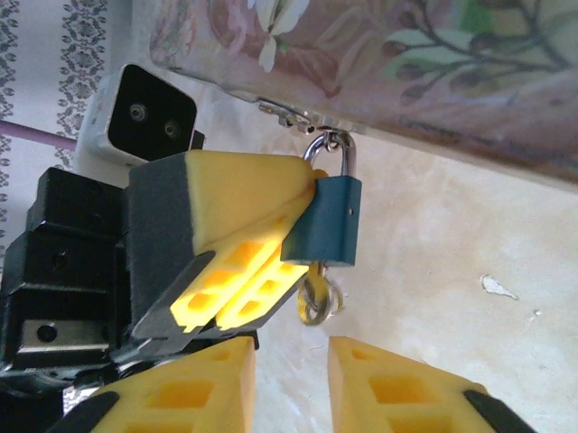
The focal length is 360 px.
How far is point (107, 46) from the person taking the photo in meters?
0.687

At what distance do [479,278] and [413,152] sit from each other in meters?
0.058

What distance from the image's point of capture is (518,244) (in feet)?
0.387

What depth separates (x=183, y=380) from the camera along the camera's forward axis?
0.232 ft

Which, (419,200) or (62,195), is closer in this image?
(62,195)

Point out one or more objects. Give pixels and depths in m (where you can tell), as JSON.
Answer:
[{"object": "key", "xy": [316, 298], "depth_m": 0.100}, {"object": "padlock", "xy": [327, 221], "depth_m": 0.099}, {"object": "pink tin", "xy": [433, 63]}]

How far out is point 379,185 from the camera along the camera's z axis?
0.167 meters

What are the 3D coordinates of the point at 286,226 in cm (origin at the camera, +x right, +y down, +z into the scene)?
(-0.1, 0.2, 10.4)

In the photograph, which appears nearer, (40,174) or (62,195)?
(62,195)

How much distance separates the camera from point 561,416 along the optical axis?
10.7cm

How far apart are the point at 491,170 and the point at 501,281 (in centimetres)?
4.0

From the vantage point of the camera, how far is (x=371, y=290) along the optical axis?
0.168m

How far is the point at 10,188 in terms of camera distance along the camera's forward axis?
0.592 m

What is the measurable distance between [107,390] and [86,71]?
76.0cm

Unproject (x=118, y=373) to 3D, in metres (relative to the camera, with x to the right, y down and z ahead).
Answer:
(-0.063, 0.057, 0.130)

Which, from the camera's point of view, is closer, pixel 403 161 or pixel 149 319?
pixel 149 319

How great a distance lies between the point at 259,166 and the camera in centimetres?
10.4

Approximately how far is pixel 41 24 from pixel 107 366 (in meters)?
0.741
